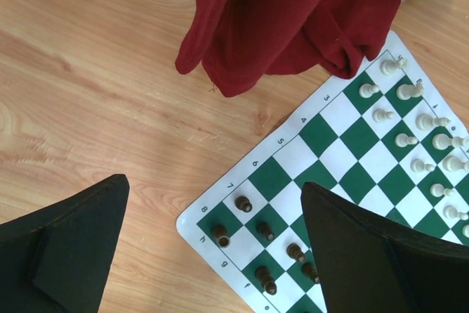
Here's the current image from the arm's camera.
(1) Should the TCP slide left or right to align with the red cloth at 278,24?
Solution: right
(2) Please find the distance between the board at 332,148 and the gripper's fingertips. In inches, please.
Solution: 9.3
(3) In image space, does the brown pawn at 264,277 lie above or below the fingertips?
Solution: below
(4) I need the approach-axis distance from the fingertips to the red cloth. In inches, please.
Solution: 2.1
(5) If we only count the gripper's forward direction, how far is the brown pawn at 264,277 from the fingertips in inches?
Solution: 0.8
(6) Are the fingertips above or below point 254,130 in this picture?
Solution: below
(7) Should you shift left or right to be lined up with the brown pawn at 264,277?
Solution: right
